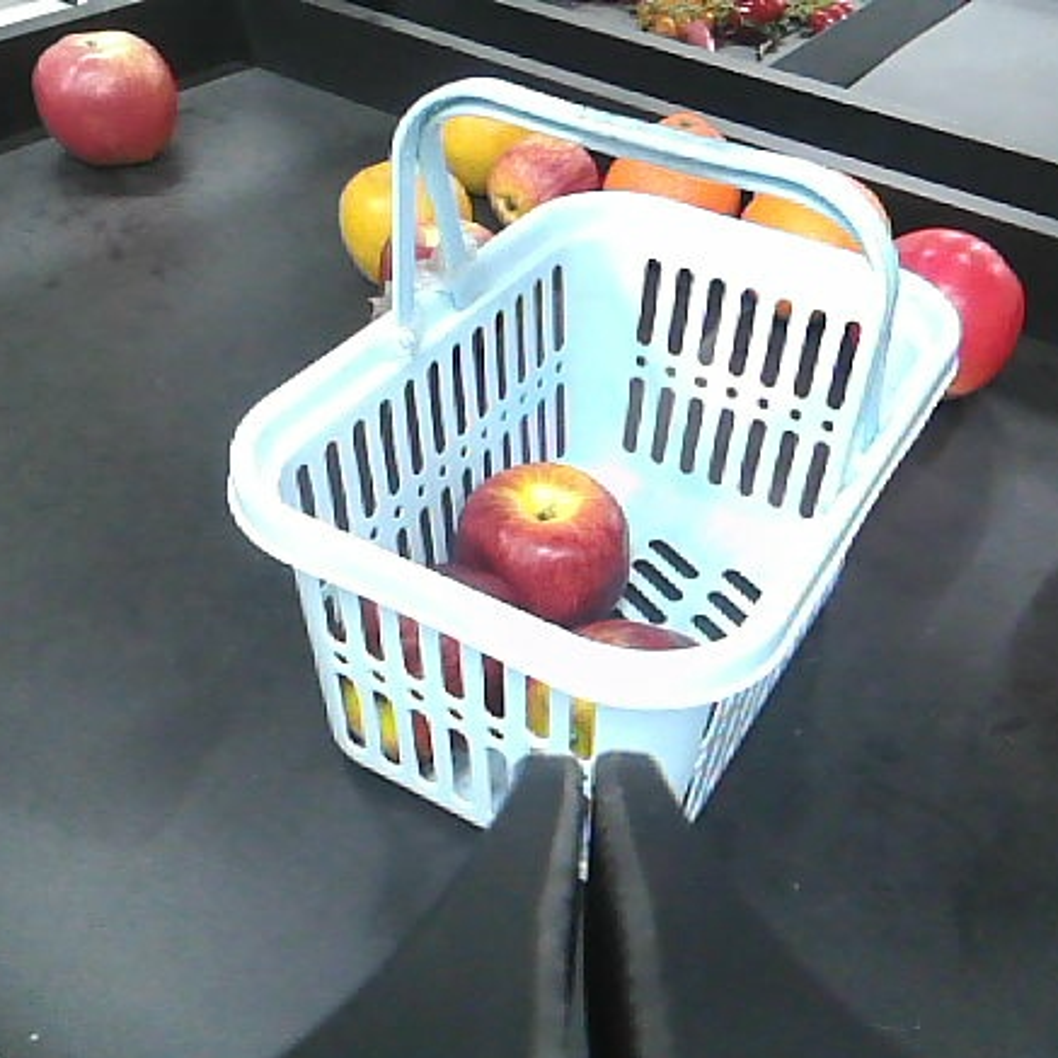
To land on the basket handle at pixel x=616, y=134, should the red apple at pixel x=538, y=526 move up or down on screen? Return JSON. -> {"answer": "up"}
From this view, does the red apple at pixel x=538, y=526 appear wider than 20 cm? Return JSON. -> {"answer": false}
